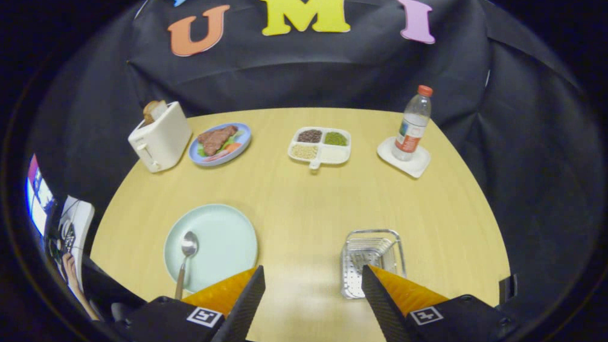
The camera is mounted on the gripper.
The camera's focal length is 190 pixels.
**Camera-to-metal spoon near <187, 251> range?**
295mm

**Where along the depth axis is the white toaster near <160, 136>, counting from the camera?**
424mm

**In this picture, how far from the camera is the divided white dish near <320, 146>?**
509mm

